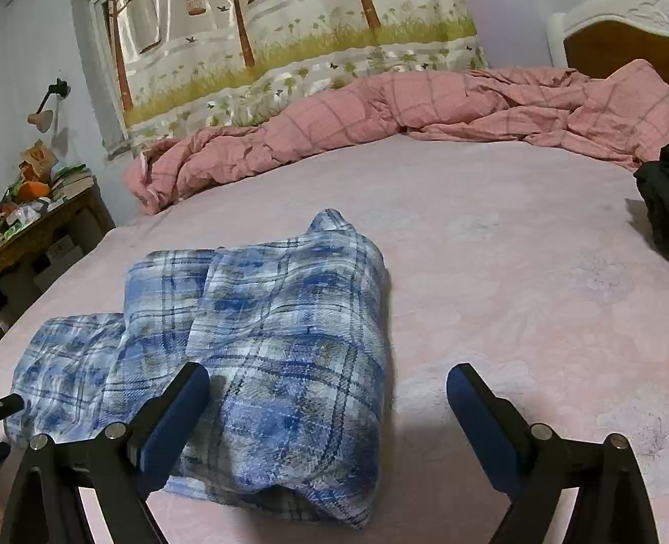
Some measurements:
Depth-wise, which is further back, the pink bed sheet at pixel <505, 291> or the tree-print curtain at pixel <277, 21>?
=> the tree-print curtain
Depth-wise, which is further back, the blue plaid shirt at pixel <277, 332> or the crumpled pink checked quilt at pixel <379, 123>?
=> the crumpled pink checked quilt
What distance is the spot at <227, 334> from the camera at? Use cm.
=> 16.1 centimetres
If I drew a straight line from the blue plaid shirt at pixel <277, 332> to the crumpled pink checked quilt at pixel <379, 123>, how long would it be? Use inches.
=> 34.4 inches
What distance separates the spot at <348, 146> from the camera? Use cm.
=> 87.9 centimetres
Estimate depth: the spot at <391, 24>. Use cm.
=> 87.6 centimetres
